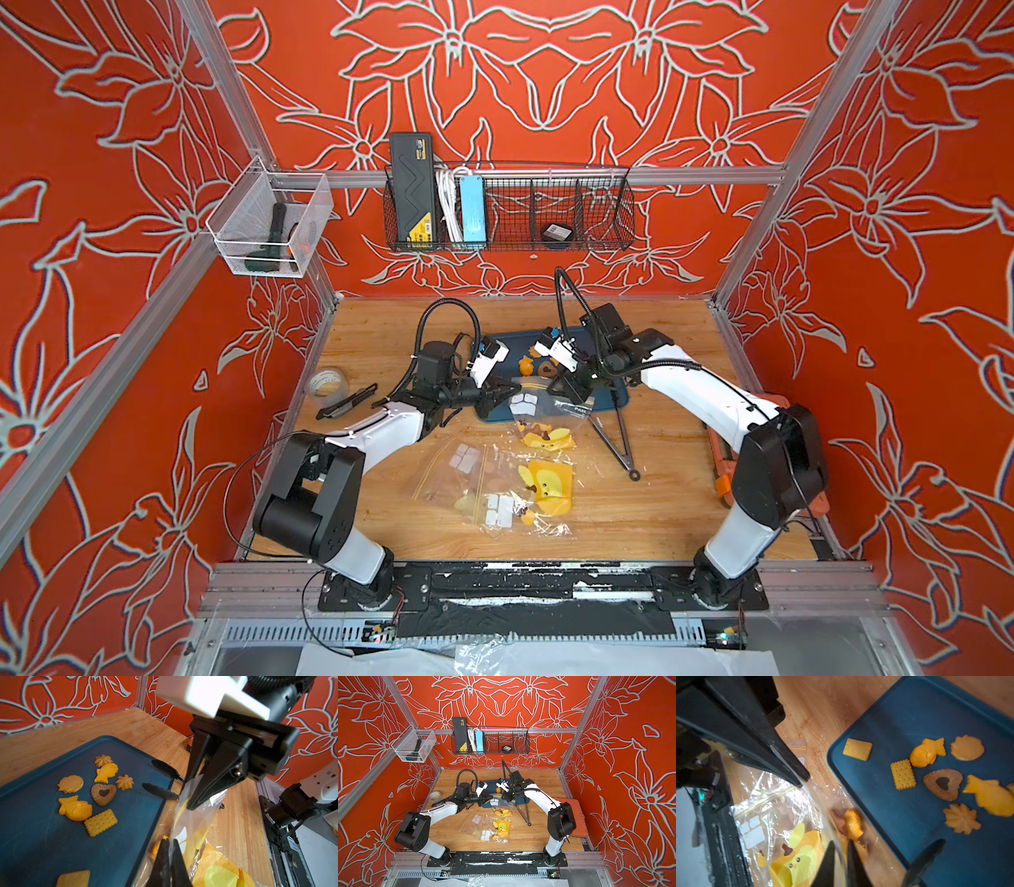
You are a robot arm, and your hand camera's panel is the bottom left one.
[request] Ignoring left-right and up-down, how far ahead of the fingers along the gripper's axis is the blue tray seen at (37, 840) (centimeters)? Roughly is fine. Spell it out.
[reply] six centimetres
[request] Sideways, where's the blue tray seen at (37, 840) compared to the fingertips (centimeters)? Roughly is fine. Spell it out.
[reply] twenty-one centimetres left
